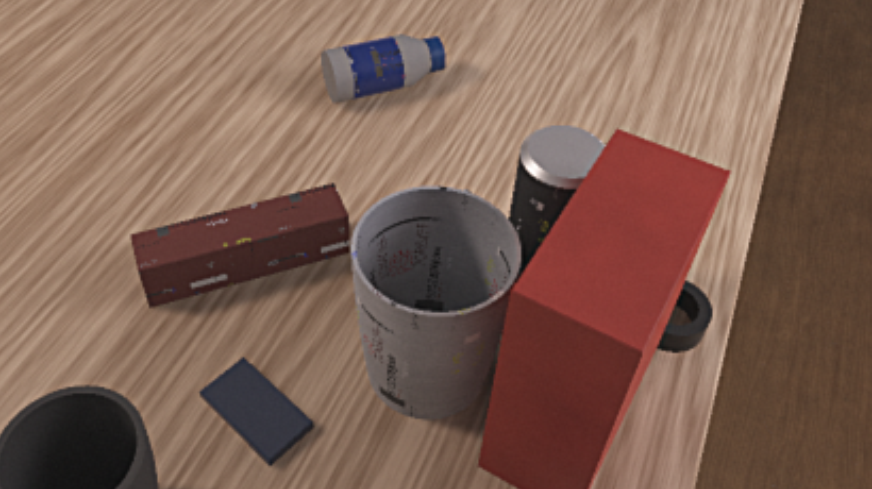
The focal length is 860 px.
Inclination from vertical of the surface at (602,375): 0°
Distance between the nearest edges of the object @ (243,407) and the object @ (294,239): 6.4 cm
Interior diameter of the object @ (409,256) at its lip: 8.8 cm
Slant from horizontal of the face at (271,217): 0°
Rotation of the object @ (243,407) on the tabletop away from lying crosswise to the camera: 42°
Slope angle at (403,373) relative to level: 86°
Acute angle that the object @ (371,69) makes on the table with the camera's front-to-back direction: 64°
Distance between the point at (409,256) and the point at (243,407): 13.7 cm
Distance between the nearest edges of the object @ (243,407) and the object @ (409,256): 4.3 cm
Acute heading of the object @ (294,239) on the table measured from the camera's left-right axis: 23°
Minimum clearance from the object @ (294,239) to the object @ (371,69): 12.0 cm
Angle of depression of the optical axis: 49°
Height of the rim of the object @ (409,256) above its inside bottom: 11.7 cm
